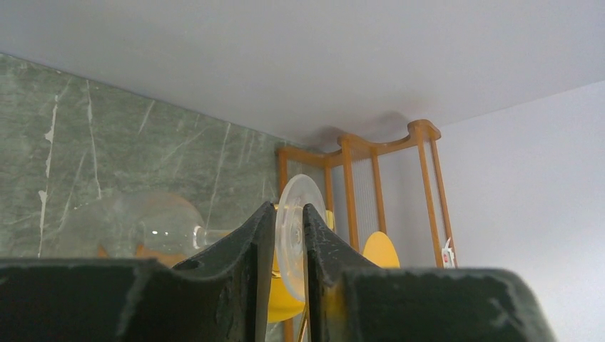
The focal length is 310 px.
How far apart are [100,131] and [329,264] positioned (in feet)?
1.476

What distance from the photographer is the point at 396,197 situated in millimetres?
757

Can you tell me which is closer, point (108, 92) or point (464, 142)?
point (108, 92)

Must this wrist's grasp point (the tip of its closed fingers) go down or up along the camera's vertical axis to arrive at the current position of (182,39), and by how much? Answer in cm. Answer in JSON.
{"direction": "up", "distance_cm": 17.9}

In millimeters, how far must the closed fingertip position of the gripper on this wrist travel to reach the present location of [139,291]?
117

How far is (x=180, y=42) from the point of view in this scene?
373 millimetres

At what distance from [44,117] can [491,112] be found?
771mm

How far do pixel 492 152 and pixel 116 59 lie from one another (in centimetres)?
69.1

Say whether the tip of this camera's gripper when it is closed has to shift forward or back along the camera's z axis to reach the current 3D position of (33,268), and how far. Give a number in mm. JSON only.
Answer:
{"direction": "back", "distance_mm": 115}

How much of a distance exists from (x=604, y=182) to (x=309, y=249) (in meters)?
0.680

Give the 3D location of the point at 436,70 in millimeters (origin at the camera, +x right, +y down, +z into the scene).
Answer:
(210, -161, 478)

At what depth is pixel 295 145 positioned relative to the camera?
2.428ft

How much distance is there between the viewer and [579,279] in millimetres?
532

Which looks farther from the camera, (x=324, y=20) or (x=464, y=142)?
(x=464, y=142)

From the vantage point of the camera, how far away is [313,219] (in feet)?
0.383

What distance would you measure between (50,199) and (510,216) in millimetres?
755

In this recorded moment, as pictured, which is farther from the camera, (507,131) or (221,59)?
(507,131)

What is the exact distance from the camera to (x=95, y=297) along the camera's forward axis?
1.27 inches

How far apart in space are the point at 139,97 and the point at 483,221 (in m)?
0.683

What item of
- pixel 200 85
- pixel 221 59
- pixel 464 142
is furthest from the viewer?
pixel 464 142

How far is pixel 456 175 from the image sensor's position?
0.677m

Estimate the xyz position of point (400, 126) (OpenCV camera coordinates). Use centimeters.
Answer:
(22.3, -10.5, 69.4)

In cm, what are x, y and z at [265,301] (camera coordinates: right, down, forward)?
(-1.3, 4.7, 11.3)

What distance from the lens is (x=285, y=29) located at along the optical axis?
1.203ft

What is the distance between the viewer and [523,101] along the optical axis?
1.984ft

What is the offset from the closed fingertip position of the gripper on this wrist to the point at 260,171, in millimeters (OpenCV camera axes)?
(-78, -21, 487)

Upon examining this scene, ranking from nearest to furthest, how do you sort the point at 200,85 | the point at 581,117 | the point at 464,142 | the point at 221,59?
the point at 221,59
the point at 200,85
the point at 581,117
the point at 464,142
